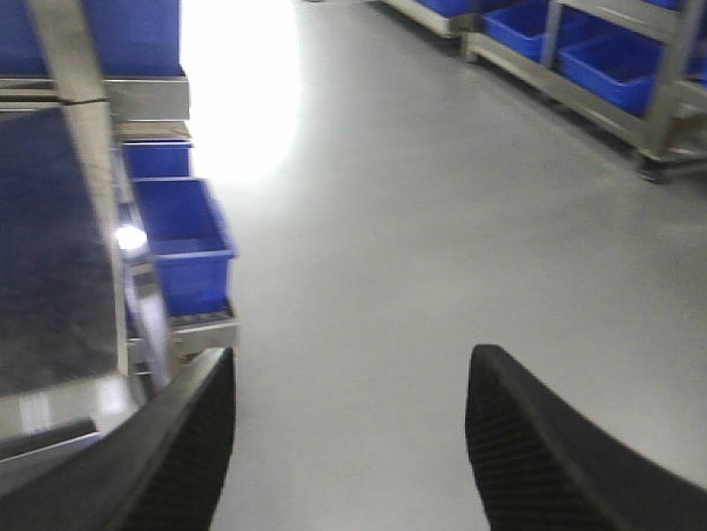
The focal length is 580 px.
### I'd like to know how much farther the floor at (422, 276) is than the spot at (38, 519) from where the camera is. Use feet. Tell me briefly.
The floor at (422, 276) is 5.7 feet farther back.

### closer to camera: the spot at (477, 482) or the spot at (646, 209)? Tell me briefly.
That's the spot at (477, 482).

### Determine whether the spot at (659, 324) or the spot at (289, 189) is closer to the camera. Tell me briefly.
The spot at (659, 324), I think.

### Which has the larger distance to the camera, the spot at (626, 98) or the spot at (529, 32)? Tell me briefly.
The spot at (529, 32) is farther.

